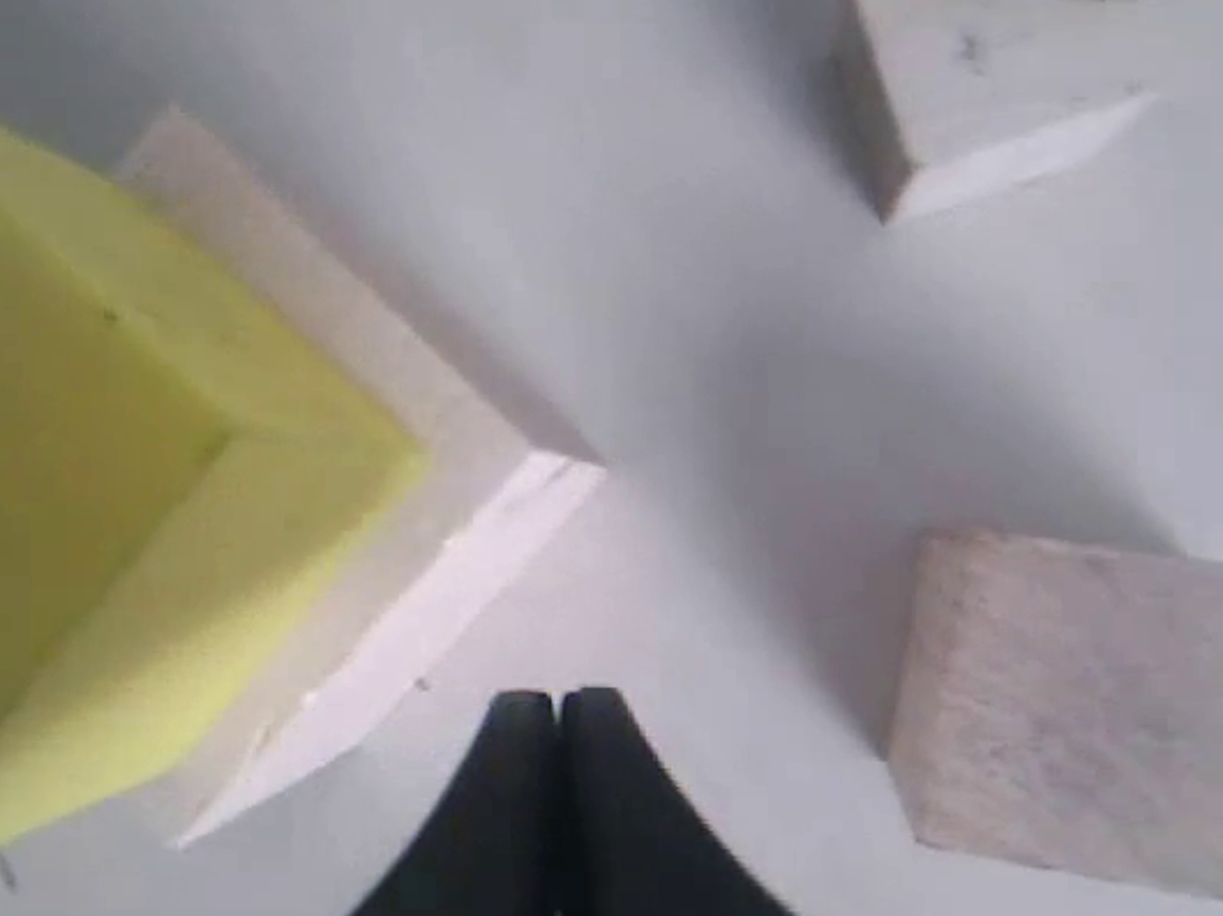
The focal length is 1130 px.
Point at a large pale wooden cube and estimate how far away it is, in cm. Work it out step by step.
Location: (1088, 711)
Edge pixels: (1068, 870), (1119, 551)
Apparent size = sqrt((1119 - 1068)**2 + (870 - 551)**2) = 323 px
True size ~ 4.9 cm
Distance = focal length * true size / apparent size = 1130 * 4.9 / 323 = 17.1 cm
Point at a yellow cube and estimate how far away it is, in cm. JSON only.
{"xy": [93, 478], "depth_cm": 10.9}
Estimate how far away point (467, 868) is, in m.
0.08
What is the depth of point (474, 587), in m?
0.21
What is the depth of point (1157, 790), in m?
0.17
